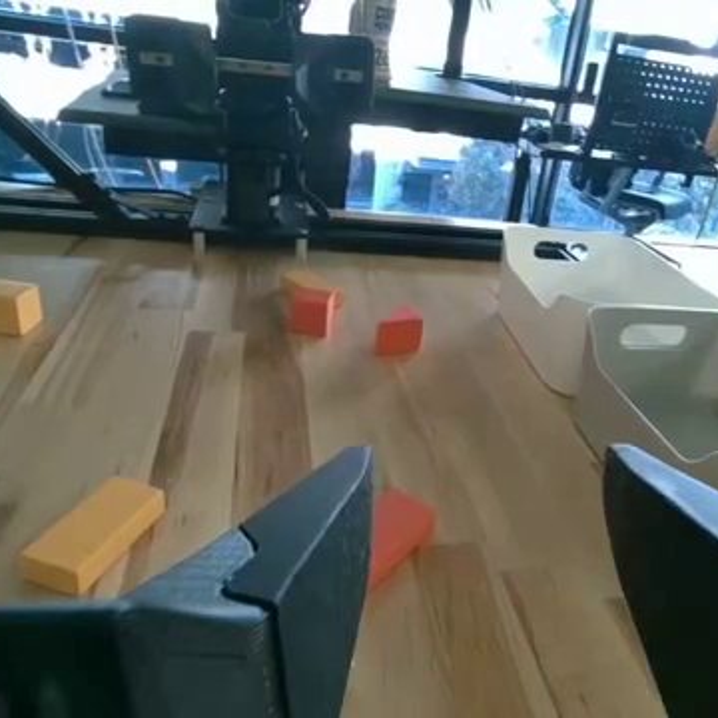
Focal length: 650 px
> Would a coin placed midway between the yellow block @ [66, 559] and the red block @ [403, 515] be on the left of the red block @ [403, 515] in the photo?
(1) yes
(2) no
(1)
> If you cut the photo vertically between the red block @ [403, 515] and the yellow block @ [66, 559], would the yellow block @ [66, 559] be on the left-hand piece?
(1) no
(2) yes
(2)
